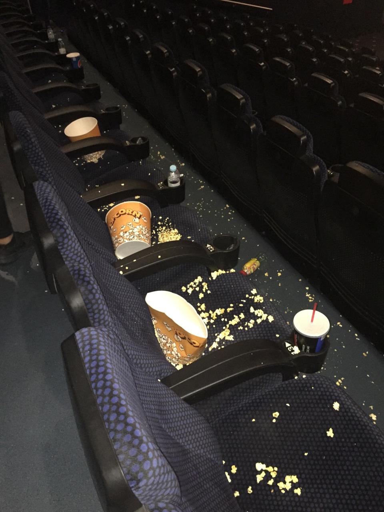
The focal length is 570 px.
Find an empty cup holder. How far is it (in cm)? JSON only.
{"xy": [225, 251], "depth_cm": 192.3}
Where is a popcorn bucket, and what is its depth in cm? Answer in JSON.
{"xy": [177, 327], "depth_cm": 141.3}
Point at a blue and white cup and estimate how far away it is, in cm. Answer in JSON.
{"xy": [310, 331], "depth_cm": 158.3}
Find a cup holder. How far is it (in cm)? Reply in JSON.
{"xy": [311, 359], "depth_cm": 153.9}
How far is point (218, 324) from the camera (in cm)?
164.4
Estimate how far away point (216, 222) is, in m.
2.555
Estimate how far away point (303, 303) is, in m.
2.119
